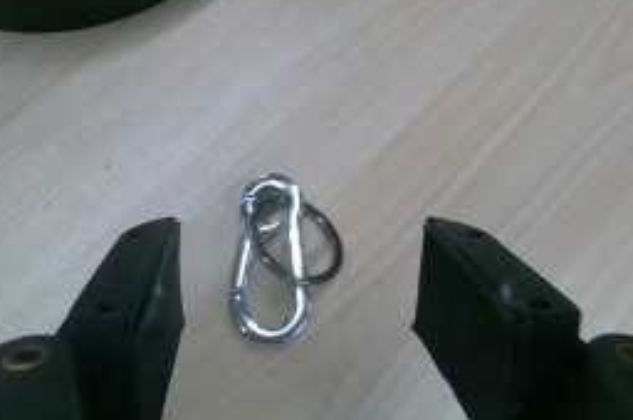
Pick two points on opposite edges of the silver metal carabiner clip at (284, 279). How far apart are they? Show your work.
True size ≈ 4.7 cm
Edge pixels: (277, 341), (297, 187)
Size in pixels = √((297 - 277)² + (341 - 187)²) = 155 px
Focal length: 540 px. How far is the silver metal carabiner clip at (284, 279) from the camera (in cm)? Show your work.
Distance = focal length × true size / size in pixels = 540 × 4.7 / 155 = 16.4 cm
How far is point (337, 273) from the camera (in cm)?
16.3
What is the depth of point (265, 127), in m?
0.17
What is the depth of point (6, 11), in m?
0.15
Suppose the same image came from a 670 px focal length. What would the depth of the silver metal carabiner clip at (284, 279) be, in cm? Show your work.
Distance = focal length × true size / size in pixels = 670 × 4.7 / 155 = 20.3 cm
